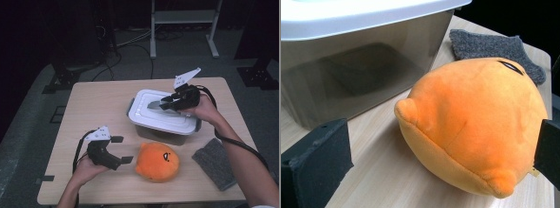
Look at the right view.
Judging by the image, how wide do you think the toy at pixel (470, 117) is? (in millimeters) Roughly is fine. 120
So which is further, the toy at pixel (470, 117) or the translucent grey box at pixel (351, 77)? translucent grey box
